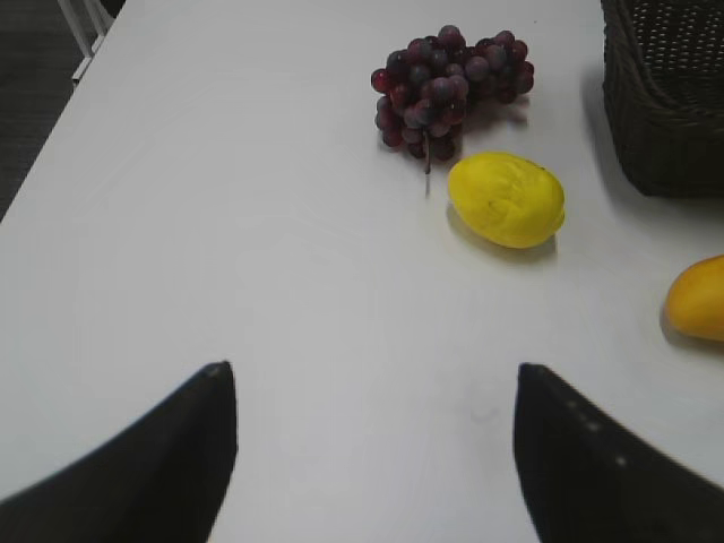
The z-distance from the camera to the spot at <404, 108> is 44 cm.
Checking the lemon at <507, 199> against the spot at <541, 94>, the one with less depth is the lemon at <507, 199>.
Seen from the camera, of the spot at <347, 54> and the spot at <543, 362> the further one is the spot at <347, 54>.
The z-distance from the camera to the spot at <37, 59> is 173 cm.
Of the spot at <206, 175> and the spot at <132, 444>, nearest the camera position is the spot at <132, 444>.
